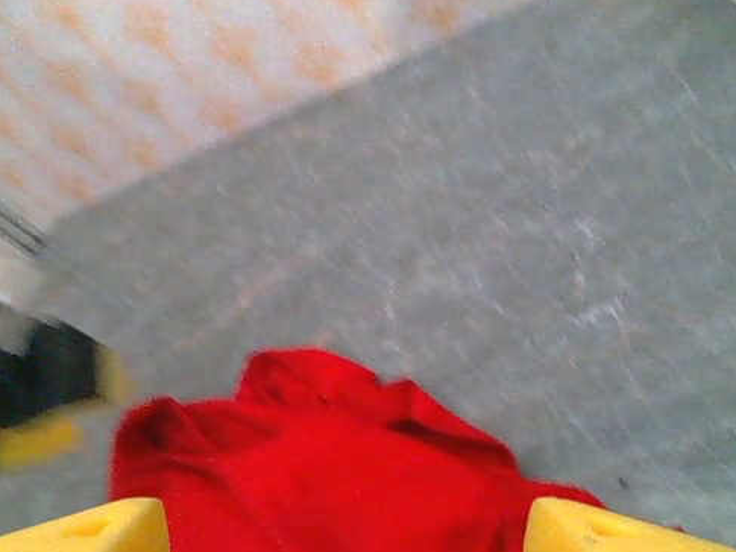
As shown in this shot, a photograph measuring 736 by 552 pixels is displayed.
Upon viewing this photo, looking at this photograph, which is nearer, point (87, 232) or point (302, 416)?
point (302, 416)

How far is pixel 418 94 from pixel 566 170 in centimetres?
20.5

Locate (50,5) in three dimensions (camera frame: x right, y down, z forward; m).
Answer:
(-0.340, -0.290, 0.630)

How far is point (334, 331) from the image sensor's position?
0.459 metres

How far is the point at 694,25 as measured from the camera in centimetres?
45.8

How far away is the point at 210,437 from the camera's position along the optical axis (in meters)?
0.396

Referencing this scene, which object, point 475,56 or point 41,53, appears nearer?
point 475,56

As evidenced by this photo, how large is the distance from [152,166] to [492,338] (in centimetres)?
58.8

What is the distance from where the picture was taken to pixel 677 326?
33.1 cm

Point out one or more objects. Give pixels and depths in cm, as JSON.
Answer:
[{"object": "t-shirt", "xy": [339, 536], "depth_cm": 30.6}]

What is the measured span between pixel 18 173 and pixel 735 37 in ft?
2.811

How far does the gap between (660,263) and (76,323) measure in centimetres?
60.6

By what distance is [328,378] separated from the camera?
0.409 m

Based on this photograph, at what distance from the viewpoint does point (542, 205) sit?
431 millimetres

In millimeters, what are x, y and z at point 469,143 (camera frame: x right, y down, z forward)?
(85, -111, 510)

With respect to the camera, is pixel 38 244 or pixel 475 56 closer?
pixel 475 56

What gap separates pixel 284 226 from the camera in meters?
0.573

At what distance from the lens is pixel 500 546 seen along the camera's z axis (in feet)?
0.922
